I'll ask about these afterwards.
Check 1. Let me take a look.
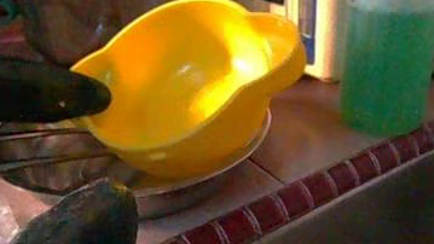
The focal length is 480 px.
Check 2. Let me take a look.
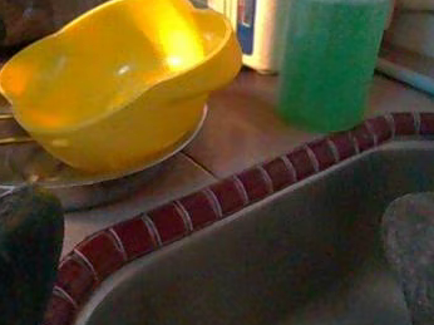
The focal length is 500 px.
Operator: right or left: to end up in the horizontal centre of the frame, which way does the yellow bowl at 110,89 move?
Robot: Right
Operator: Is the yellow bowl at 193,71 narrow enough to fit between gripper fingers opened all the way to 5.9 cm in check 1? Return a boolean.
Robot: False
